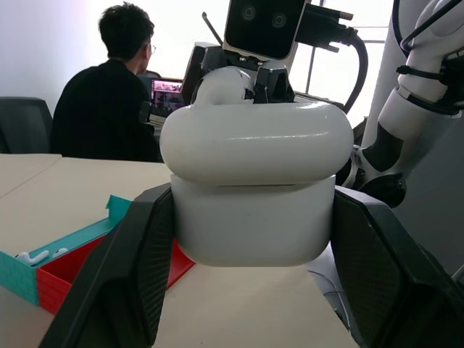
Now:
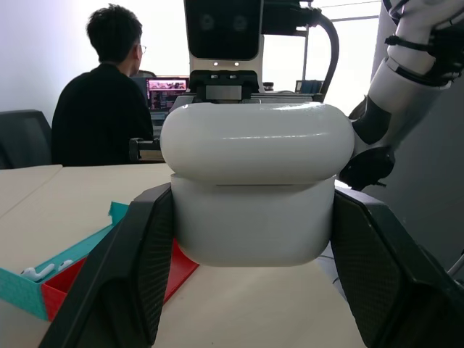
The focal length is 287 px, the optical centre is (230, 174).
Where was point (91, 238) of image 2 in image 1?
[87, 229]
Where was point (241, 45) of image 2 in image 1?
moved
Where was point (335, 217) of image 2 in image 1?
on the gripper
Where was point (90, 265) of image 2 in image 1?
on the gripper
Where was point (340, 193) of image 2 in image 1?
on the gripper
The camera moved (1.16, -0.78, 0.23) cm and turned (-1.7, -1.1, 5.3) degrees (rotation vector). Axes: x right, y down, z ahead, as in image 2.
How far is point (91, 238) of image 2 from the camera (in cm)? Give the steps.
Same point in image 1: (87, 229)
Lens distortion: small
With the camera's turn undone = (87, 229) rotated by (1.7, 1.1, -5.3) degrees = (100, 232)
Shift in x = 100 − 91 = 9 px, too small to triangulate
Depth by eye ≈ 40.9 cm
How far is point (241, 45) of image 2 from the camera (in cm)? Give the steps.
Same point in image 1: it moved, so can't triangulate
Depth by eye ≈ 16.5 cm
